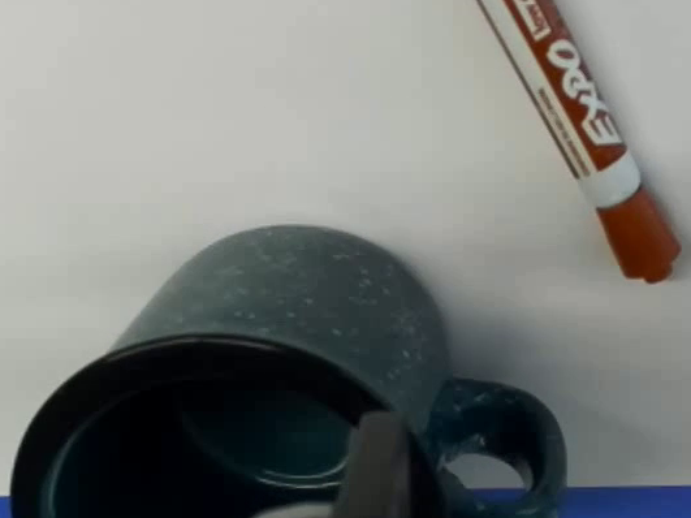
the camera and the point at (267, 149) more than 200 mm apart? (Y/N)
Y
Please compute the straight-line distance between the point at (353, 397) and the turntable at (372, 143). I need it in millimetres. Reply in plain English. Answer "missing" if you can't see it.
missing
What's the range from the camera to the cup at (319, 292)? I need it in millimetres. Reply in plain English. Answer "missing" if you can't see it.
Close to 241 mm.
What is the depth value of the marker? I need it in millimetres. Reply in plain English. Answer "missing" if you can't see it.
About 252 mm.
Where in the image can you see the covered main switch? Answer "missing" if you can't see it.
missing
